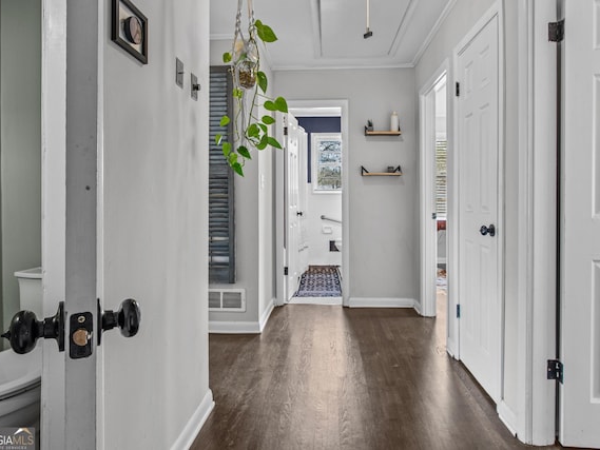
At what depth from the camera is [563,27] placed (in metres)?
1.89

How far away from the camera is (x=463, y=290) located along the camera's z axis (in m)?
2.97

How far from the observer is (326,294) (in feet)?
17.5

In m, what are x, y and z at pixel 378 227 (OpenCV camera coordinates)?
(0.83, 0.02, 4.65)

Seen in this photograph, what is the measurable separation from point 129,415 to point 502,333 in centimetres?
180

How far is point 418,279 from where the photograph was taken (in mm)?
4444

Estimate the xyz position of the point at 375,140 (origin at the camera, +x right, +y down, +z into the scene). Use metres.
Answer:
(0.80, -0.89, 4.61)

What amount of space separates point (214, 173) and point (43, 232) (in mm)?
3126

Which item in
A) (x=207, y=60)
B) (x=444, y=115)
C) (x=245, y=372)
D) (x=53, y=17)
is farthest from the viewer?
(x=444, y=115)

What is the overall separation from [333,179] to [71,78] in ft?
23.2

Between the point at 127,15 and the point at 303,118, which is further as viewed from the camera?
the point at 303,118

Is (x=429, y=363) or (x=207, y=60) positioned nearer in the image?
(x=207, y=60)

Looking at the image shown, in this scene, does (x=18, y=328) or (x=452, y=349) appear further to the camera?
(x=452, y=349)

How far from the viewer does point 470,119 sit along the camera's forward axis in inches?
110

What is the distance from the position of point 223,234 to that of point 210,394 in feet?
5.52

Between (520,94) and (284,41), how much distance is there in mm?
2475

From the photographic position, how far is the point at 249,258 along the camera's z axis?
12.5ft

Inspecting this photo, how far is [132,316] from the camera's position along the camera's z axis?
2.15 ft

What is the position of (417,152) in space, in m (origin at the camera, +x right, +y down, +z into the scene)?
(1.21, -0.75, 4.51)

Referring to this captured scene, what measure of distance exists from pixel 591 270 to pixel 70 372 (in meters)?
2.02

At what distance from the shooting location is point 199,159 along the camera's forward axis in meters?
2.18

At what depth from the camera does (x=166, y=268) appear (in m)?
1.71

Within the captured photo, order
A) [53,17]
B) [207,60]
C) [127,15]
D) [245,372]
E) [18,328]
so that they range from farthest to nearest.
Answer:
[245,372], [207,60], [127,15], [53,17], [18,328]
